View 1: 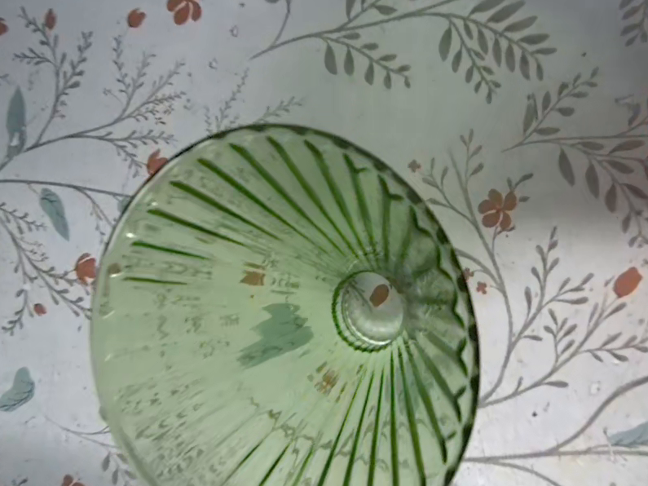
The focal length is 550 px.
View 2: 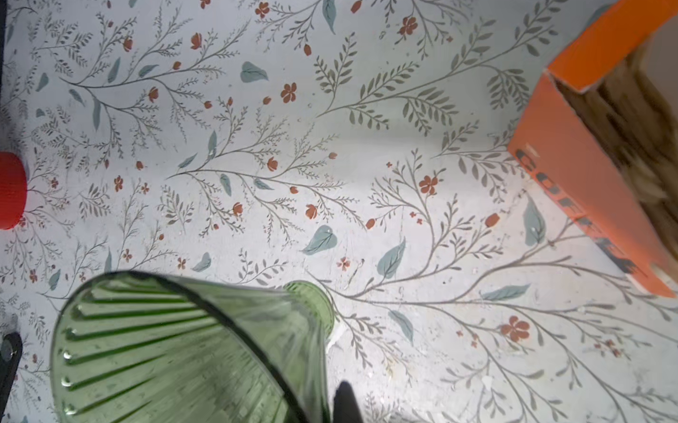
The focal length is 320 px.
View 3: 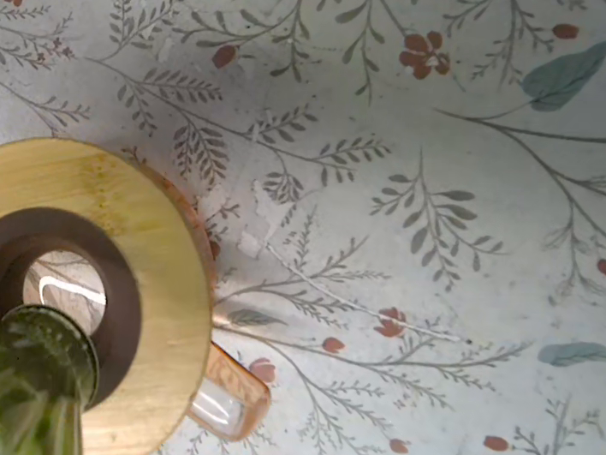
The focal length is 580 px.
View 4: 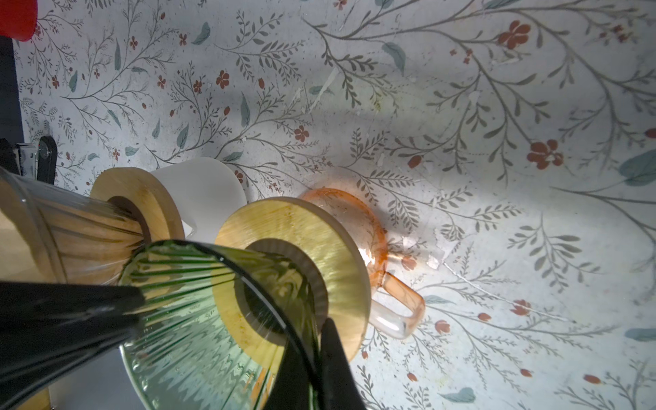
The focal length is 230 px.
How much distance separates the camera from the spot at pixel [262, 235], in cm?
Around 13 cm.
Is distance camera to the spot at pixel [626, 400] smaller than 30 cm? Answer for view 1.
yep
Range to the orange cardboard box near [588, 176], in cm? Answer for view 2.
It's roughly 14 cm from the lens.
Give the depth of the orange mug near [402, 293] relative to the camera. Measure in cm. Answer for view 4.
19 cm, roughly.
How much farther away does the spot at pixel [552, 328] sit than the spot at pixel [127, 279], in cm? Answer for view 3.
Just about 12 cm.
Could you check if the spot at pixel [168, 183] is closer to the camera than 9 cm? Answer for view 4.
nope
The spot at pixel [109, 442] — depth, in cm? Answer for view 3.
I'd estimate 17 cm.
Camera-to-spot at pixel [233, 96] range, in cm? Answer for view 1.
22 cm from the camera.
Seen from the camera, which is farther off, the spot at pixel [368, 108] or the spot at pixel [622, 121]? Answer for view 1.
The spot at pixel [368, 108] is further.
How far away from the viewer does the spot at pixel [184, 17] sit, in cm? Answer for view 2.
33 cm or so.
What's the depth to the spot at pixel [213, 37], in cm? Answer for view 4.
The spot at pixel [213, 37] sits about 24 cm away.
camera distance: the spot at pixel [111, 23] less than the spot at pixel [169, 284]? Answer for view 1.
nope
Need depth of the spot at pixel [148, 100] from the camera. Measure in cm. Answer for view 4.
The camera is 29 cm from the spot at pixel [148, 100].
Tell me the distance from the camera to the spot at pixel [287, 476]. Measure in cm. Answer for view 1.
Looks like 15 cm.
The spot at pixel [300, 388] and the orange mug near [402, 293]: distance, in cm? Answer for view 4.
16 cm or so.
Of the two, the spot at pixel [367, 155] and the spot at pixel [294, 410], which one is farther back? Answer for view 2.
the spot at pixel [367, 155]
